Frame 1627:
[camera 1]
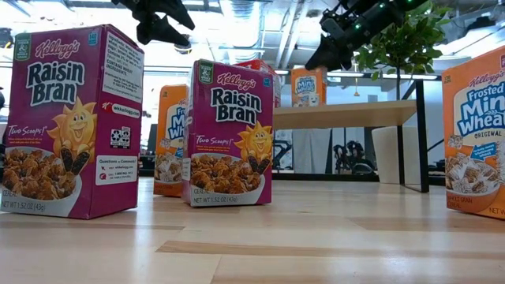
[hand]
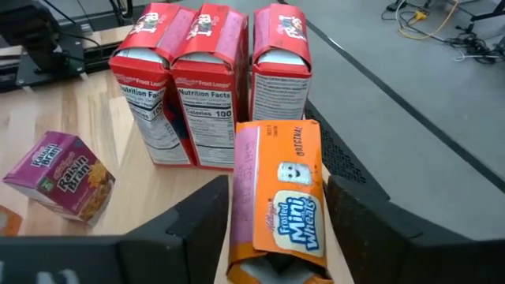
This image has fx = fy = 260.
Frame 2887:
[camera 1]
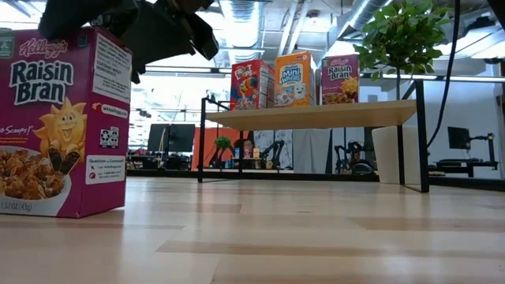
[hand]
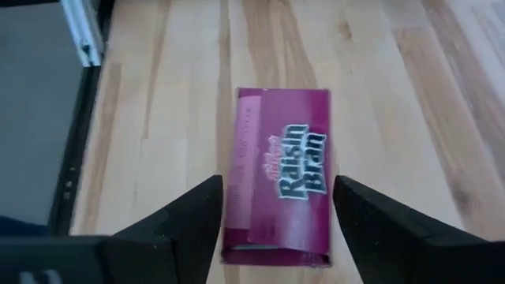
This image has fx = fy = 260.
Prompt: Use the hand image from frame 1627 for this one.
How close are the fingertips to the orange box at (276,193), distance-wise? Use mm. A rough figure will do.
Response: 15 millimetres

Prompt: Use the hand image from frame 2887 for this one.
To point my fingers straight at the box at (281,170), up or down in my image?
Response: Up

